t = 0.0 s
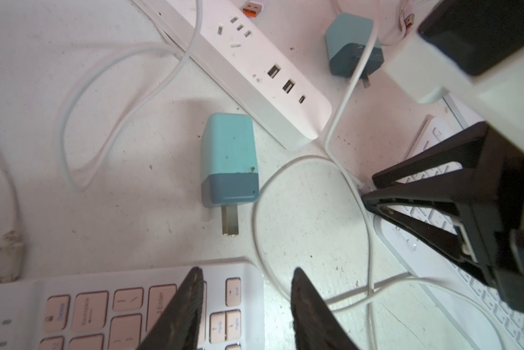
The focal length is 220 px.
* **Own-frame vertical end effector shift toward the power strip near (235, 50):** up
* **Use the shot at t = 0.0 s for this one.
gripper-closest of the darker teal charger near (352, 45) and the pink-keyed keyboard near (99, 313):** pink-keyed keyboard
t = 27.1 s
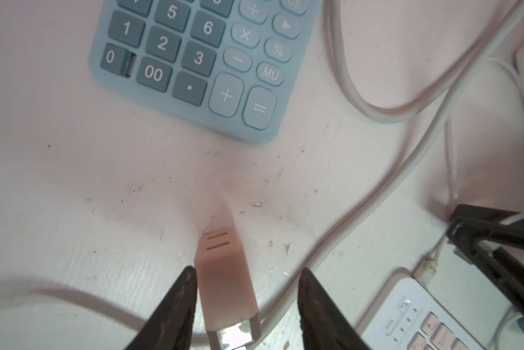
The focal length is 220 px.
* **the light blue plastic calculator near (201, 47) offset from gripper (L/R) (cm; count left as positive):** +2.5
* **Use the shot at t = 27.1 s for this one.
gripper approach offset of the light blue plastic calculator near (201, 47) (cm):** 7.8
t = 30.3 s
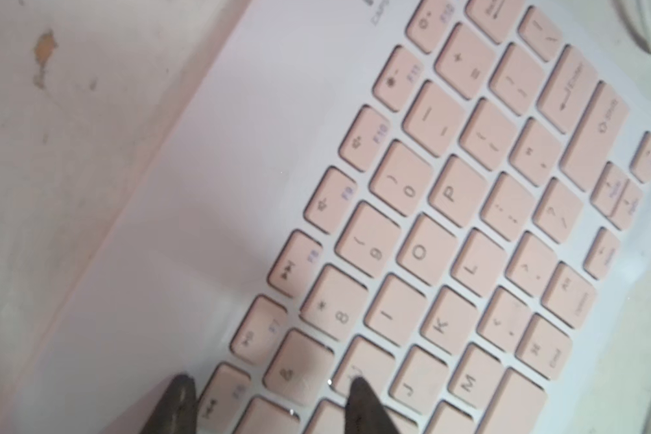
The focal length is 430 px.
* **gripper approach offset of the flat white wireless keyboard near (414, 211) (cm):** 3.5
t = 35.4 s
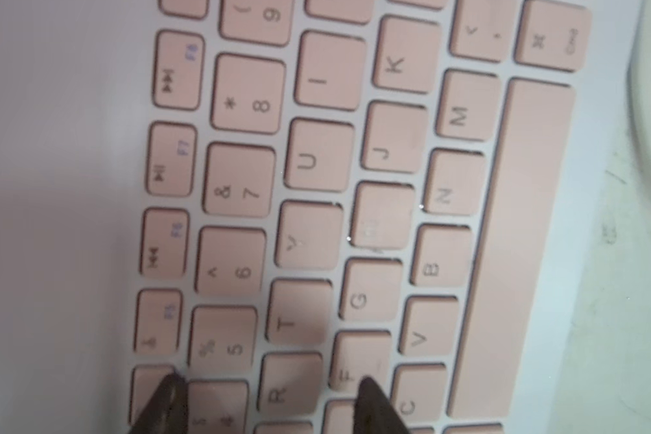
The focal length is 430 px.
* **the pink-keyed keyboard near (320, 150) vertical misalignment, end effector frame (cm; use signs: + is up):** +4.7
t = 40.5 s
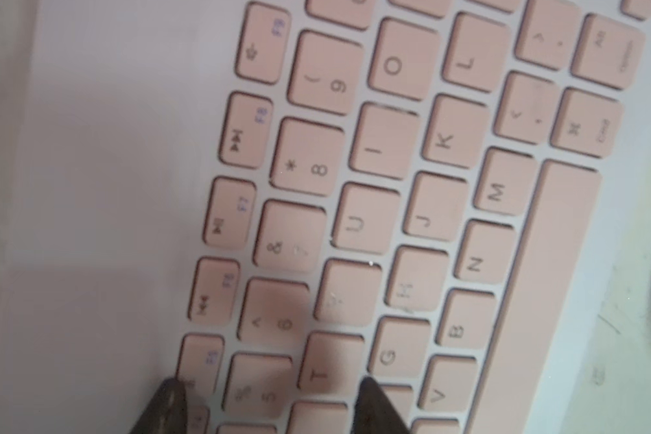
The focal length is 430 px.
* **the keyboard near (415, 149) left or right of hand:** right
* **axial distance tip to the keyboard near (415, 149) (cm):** 2.1
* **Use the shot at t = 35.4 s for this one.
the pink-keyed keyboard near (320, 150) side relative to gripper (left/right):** right
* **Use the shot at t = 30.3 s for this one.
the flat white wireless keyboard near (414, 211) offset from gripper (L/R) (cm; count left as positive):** -4.0
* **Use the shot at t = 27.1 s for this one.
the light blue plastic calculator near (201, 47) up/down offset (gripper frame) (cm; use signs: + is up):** +8.3
